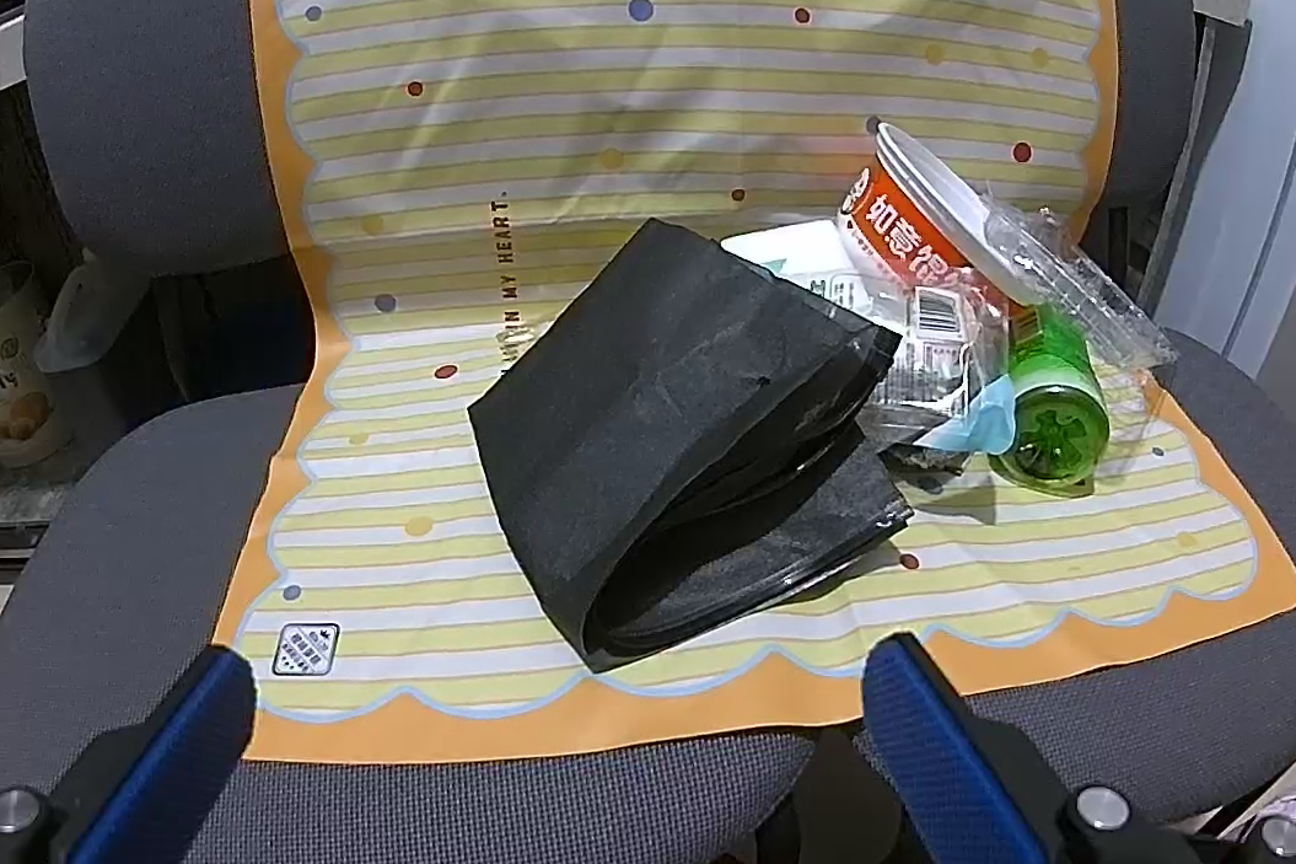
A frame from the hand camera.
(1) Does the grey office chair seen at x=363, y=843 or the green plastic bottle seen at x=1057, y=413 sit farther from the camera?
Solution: The green plastic bottle.
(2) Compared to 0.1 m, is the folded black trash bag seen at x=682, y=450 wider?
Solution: Yes.
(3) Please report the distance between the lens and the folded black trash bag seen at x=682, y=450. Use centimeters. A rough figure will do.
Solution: Approx. 30 cm.
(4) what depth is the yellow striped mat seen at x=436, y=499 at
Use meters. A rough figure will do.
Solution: Approx. 0.40 m.
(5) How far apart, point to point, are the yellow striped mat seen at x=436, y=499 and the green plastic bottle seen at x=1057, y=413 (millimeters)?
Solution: Approx. 331 mm.
